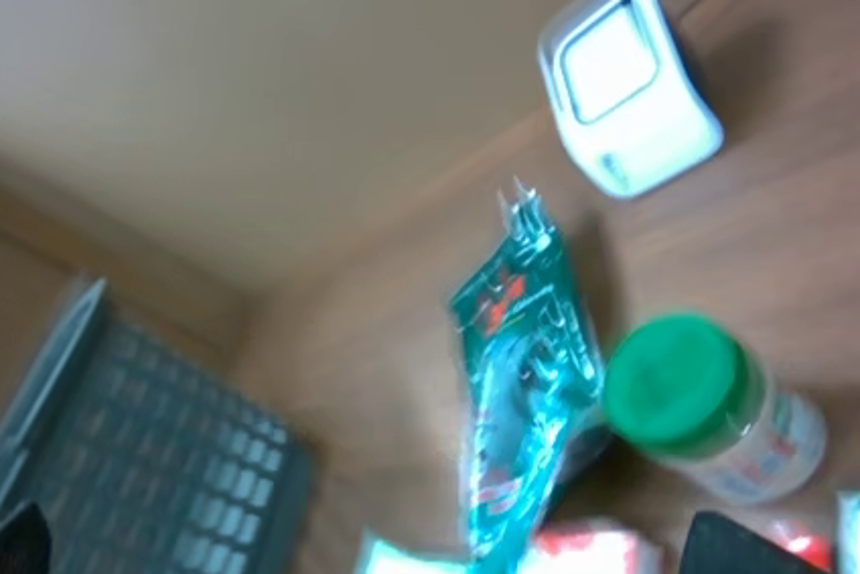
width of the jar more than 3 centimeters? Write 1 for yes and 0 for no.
1

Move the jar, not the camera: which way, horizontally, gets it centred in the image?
left

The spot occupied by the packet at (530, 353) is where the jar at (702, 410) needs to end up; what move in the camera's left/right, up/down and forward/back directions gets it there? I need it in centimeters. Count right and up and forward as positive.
[-2.5, 0.8, 18.9]

